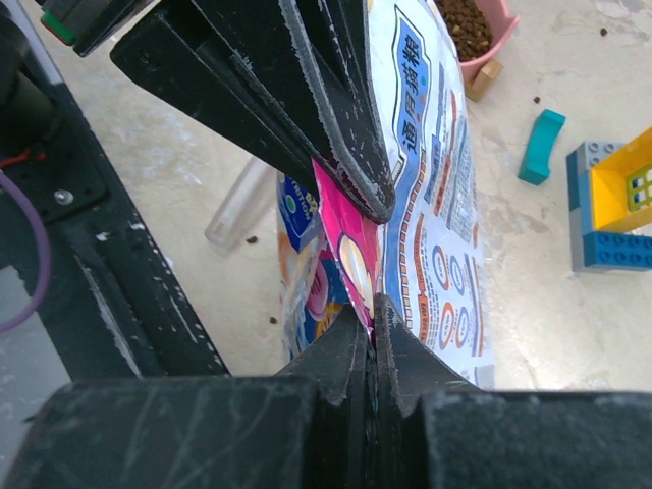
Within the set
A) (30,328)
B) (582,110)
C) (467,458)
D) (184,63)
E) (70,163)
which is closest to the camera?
(467,458)

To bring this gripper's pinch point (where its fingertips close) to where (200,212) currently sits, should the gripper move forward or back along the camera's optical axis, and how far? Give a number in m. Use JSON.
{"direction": "forward", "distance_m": 0.292}

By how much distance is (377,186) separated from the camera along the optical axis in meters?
0.13

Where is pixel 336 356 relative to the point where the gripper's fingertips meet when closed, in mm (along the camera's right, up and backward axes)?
(-13, 5, 53)

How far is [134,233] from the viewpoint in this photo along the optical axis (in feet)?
1.41

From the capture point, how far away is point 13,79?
1.257ft

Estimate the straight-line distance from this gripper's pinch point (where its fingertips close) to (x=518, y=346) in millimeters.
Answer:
319

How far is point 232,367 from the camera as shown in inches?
15.92

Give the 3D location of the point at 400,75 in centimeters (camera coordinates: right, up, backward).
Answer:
(2.8, 6.2, -16.1)

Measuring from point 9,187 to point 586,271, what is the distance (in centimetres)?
53.4

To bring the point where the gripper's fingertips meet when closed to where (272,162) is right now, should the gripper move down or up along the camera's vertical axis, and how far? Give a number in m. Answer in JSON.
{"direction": "up", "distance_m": 0.051}

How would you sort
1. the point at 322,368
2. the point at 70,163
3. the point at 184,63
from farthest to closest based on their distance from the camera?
the point at 70,163 > the point at 184,63 > the point at 322,368

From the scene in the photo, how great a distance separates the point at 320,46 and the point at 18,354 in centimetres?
40.8

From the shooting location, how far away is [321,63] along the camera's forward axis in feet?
0.39

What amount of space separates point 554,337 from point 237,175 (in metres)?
0.35

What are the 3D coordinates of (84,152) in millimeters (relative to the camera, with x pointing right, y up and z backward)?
(-225, 86, -441)

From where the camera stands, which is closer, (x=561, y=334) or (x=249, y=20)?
(x=249, y=20)

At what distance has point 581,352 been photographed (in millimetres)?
406

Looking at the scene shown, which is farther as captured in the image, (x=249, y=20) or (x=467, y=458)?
(x=249, y=20)

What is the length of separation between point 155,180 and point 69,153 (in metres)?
0.08

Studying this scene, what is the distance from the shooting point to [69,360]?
0.40 meters

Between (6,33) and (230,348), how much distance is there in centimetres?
29.2

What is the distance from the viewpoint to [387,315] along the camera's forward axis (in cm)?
12.3

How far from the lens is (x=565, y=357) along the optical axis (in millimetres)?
405

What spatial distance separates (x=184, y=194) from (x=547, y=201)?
368mm

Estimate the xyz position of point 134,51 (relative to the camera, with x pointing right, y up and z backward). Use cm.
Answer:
(-4.5, 4.6, -11.1)

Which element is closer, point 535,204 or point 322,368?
point 322,368
